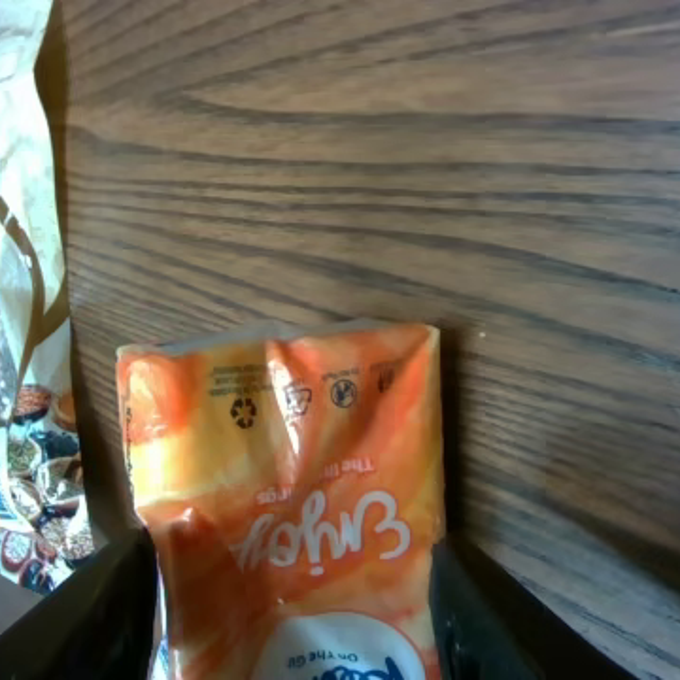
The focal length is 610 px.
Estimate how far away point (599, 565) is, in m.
0.098
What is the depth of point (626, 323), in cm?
9.2
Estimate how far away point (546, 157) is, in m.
0.097
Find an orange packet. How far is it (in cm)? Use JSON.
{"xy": [280, 422], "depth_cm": 9.4}
